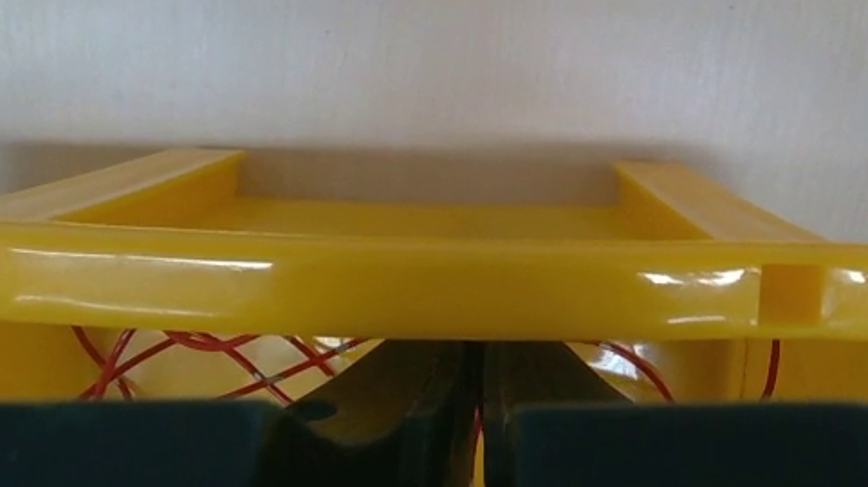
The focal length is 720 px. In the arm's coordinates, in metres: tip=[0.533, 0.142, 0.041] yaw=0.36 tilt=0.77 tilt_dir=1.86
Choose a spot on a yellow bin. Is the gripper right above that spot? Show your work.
Yellow bin: pixel (62, 278)
Spot straight below the gripper: (482, 260)
Offset right in the picture ≈ -0.051 m
Offset up in the picture ≈ 0.016 m, ignoring height (the point only appears below the landing spot because of the viewpoint)
Picture right, in the arm's axes = (cos(yaw), sin(yaw)) = (cos(0.36), sin(0.36)) = (0.936, 0.352)
Picture up, in the arm's axes = (-sin(yaw), cos(yaw)) = (-0.352, 0.936)
Move = offset right × picture right + offset up × picture up = -0.051 × (0.936, 0.352) + 0.016 × (-0.352, 0.936) = (-0.053, -0.003) m
Target = tip + move = (0.533, 0.142) + (-0.053, -0.003) = (0.480, 0.139) m
Distance to move = √((-0.053)² + (-0.003)²) = 0.053 m
Lined up (within 0.02 m)? 0.053 ≥ 0.02, so no
